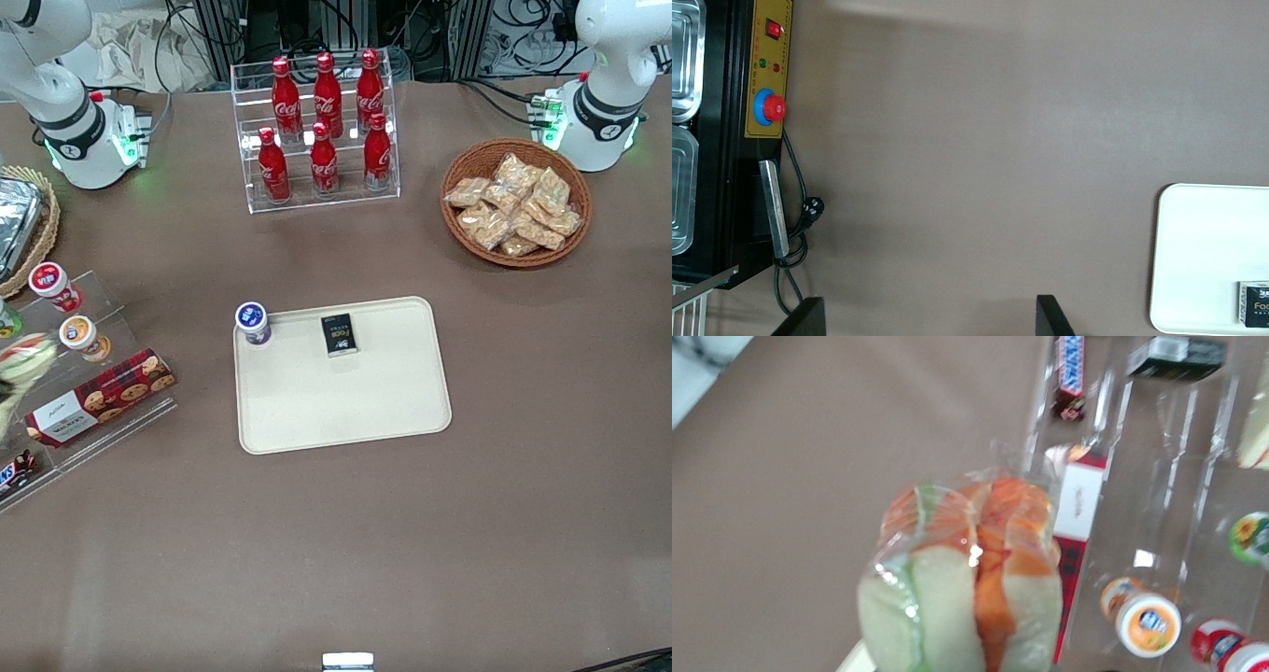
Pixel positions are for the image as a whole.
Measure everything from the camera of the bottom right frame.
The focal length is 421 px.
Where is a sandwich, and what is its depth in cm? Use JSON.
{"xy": [963, 607], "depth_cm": 9.1}
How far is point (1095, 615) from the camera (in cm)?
55.1
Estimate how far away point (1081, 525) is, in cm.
43.2
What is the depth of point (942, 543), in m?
0.096
